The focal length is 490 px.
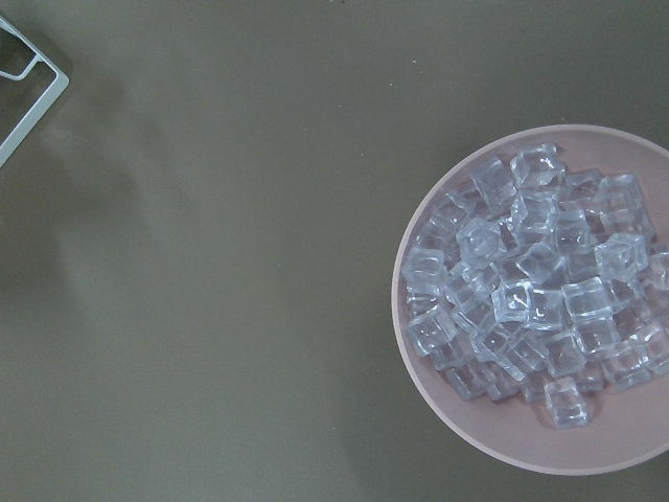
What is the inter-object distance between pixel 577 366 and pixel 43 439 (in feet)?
1.38

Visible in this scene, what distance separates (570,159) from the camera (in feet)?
1.00

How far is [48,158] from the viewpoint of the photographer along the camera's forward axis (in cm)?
40.3

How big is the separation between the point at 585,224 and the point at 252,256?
0.24m

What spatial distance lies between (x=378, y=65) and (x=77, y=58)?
0.815ft

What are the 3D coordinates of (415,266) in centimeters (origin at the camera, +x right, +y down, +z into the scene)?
(4.9, 0.8, 29.7)

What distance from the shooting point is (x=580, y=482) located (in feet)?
1.20

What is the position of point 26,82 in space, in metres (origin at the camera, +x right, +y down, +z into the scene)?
(-0.255, -0.142, 0.400)

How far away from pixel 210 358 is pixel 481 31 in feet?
1.09

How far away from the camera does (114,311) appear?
1.305 feet

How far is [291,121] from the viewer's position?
0.39m

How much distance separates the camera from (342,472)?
0.38 m

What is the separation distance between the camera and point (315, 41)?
0.38 meters

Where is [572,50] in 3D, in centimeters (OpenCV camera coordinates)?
(17.9, -15.3, 36.6)

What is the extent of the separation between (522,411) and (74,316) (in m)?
0.35

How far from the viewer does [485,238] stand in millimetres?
309

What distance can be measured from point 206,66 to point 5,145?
0.587 ft

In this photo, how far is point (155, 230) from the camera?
39.5cm
